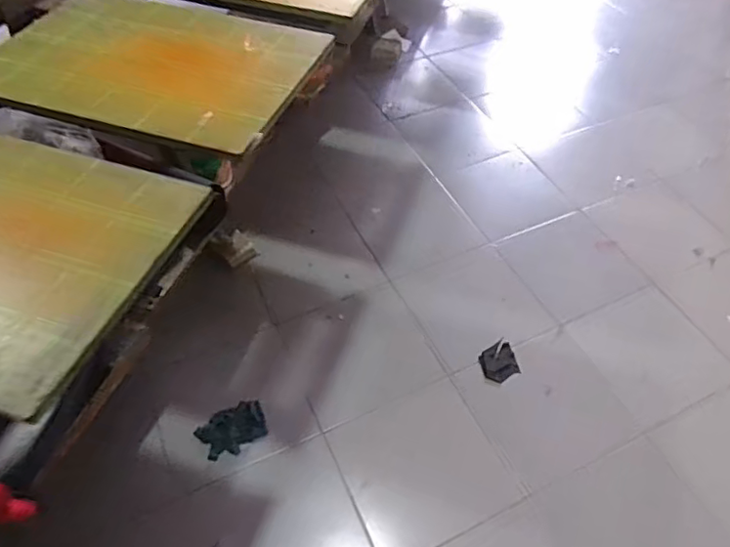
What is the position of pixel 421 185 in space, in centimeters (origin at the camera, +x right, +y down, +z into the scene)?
(22.1, -34.2, 224.4)

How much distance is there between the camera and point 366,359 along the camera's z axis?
68.83 inches

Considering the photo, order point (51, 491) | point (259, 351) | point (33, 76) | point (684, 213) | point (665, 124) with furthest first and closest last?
point (665, 124)
point (684, 213)
point (259, 351)
point (51, 491)
point (33, 76)

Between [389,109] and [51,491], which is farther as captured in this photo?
[389,109]

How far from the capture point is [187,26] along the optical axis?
1281 millimetres

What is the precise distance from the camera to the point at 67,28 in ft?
4.023

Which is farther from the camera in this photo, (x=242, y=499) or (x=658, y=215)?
(x=658, y=215)

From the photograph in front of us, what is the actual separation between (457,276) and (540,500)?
2.966 ft

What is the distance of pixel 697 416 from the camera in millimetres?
1639

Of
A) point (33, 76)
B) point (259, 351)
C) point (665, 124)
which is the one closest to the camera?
point (33, 76)

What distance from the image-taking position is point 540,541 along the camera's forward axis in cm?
136.4

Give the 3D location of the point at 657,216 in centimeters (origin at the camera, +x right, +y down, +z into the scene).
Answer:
(111.2, -21.7, 215.4)

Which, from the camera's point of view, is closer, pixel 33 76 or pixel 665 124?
pixel 33 76

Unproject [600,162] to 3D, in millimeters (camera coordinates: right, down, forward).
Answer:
(1030, -485, 2489)

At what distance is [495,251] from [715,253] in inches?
29.98

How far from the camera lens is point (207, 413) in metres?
1.597

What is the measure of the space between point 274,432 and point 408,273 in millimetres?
843

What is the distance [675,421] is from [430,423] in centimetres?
73.9

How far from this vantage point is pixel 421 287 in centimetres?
216.3

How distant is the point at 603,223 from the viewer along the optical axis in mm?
2160

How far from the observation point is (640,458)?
1.564 meters

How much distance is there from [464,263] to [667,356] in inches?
29.13

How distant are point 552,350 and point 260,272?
96.3 centimetres
